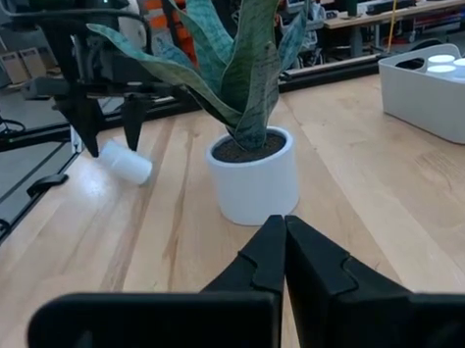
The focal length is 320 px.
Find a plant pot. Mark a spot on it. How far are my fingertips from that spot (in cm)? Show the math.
Where the fingertips would meet: at (280, 227), depth: about 10.9 cm
Plant pot: at (256, 186), depth: about 31.2 cm
Forward = object depth - fingertip depth = 31.2 - 10.9 = 20.3 cm
Right of the fingertips: about -0.4 cm
Down from the fingertips: about -0.6 cm
Straight-line distance = sqrt(forward^2 + right^2 + down^2) = sqrt(20.3^2 + (-0.4)^2 + (-0.6)^2) = 20.3 cm
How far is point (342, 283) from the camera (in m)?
0.060
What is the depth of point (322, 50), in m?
2.453
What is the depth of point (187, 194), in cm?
41.9
